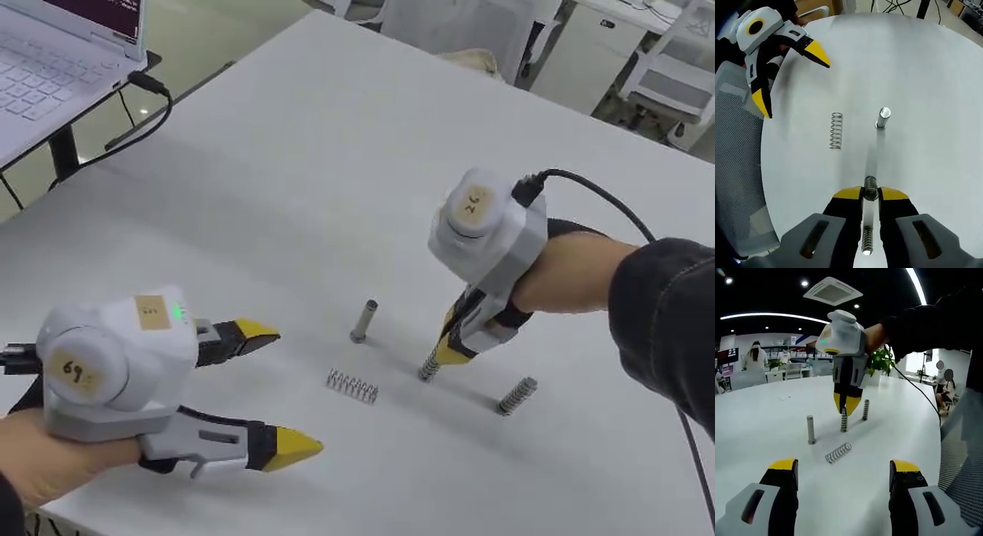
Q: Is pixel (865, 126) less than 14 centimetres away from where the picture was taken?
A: Nope
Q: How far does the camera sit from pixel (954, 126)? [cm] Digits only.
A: 14.3
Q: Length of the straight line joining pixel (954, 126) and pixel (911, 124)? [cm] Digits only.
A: 8.8
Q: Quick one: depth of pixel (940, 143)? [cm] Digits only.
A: 14.6
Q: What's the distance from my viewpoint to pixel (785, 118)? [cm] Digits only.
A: 20.1
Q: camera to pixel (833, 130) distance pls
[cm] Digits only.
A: 17.9
